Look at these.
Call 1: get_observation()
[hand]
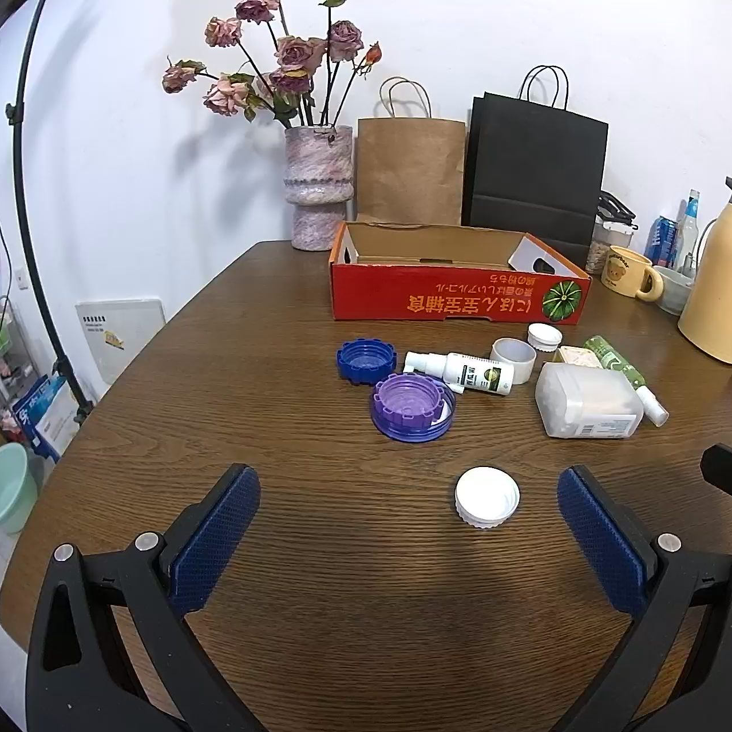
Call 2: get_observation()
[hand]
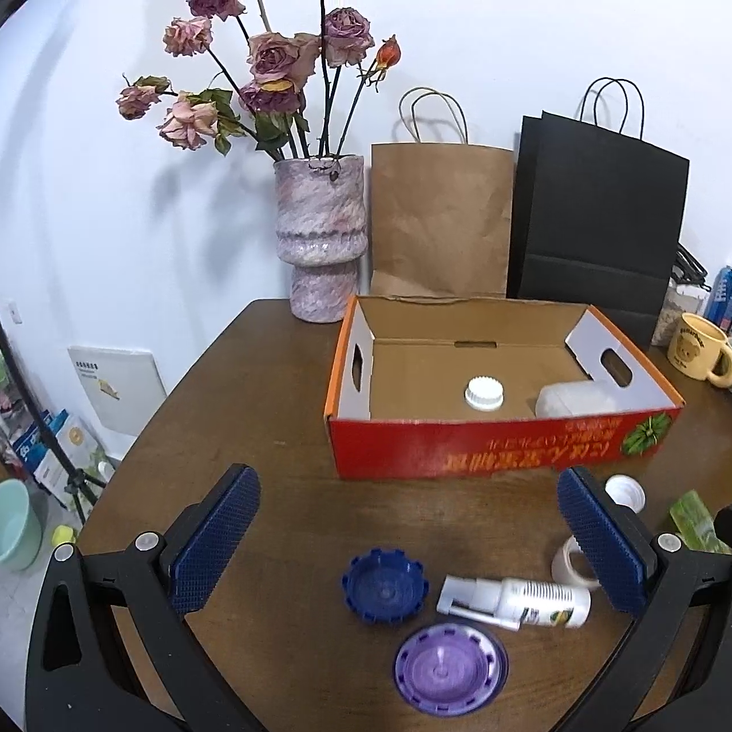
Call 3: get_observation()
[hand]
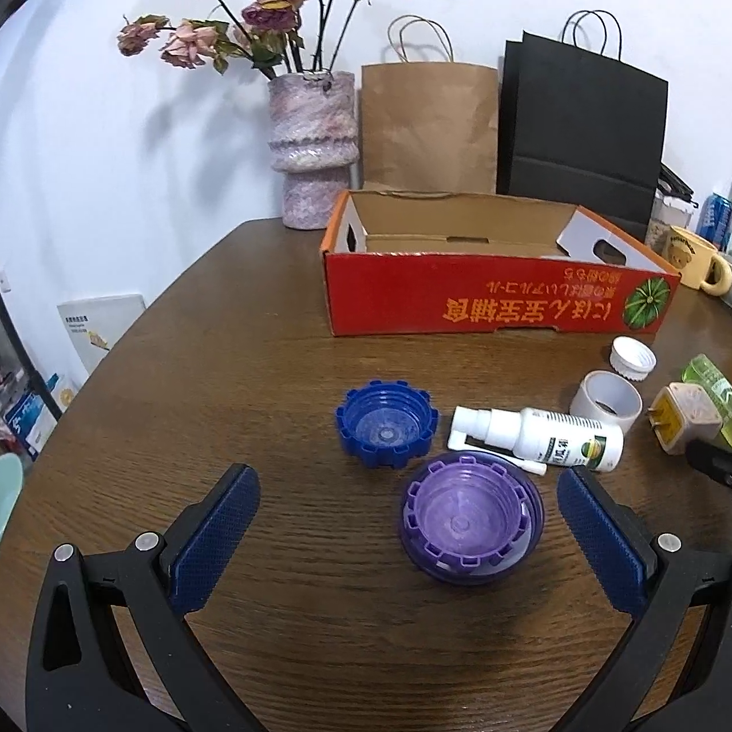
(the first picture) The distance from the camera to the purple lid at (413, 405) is 10 inches.
